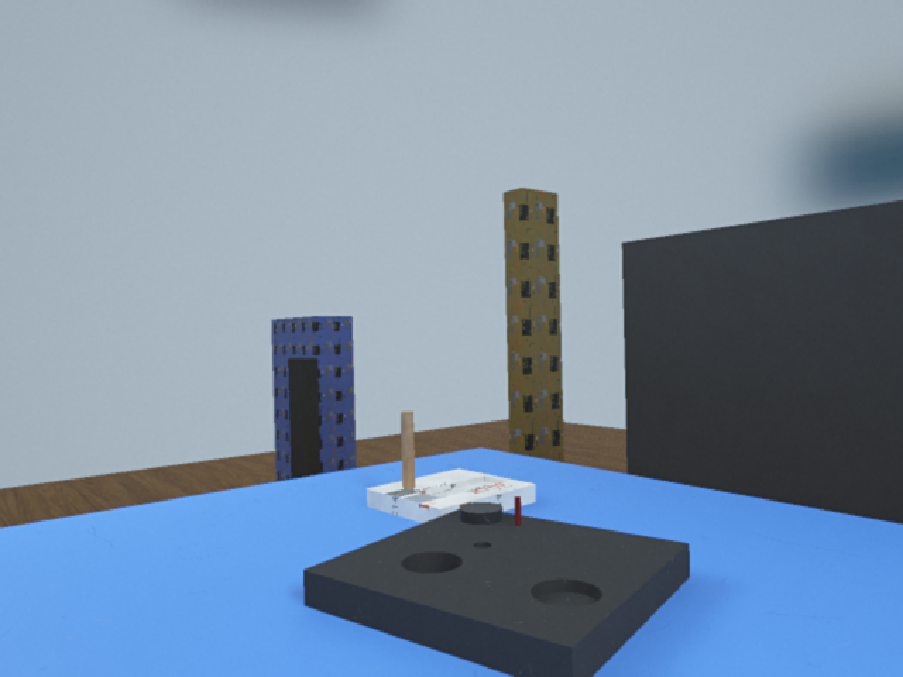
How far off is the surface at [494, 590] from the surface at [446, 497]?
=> 204 mm
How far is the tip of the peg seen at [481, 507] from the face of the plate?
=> 8 mm
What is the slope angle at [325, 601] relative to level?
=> 90°
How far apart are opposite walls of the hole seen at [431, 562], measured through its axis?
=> 34 mm
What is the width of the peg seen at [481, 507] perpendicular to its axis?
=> 29 mm
